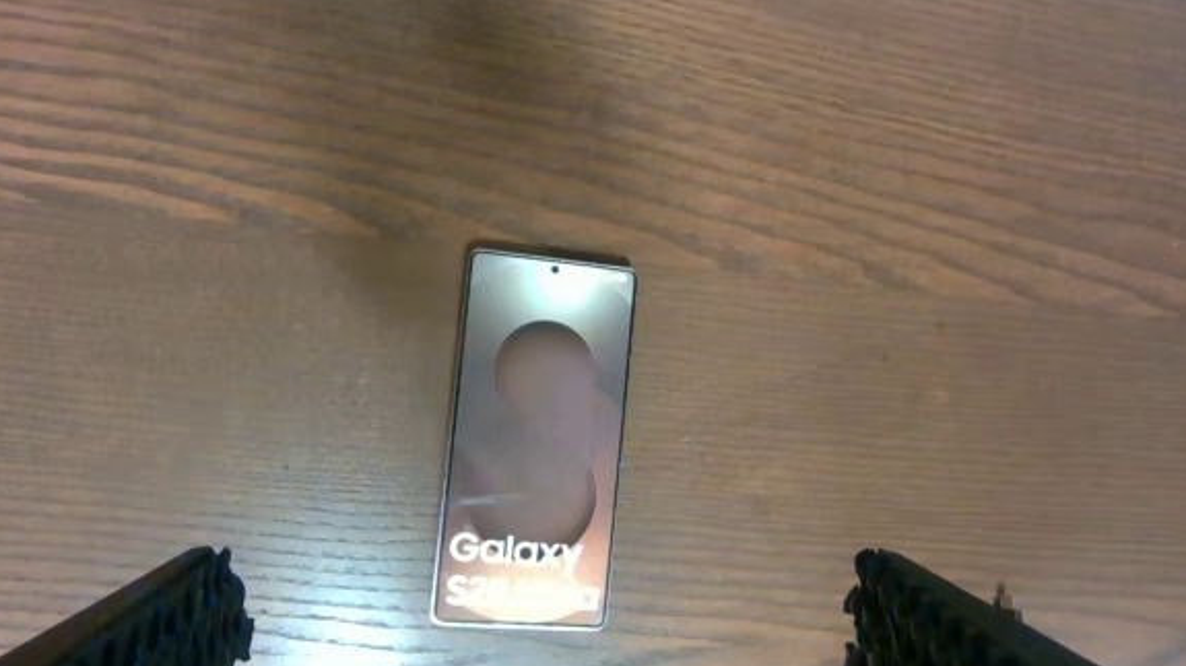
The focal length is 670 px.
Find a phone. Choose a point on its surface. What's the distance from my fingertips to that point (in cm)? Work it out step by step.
Where the fingertips would meet: at (552, 589), depth ≈ 9.5 cm
Phone: at (522, 563), depth ≈ 29.3 cm
Forward = object depth - fingertip depth = 29.3 - 9.5 = 19.8 cm
Right of the fingertips ≈ -1.5 cm
Down from the fingertips ≈ 5.9 cm
Total distance = √(forward² + right² + down²) = √(19.8² + (-1.5)² + 5.9²) = 20.7 cm
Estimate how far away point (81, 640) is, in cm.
6.6
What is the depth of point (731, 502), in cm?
32.4
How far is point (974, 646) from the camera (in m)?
0.075
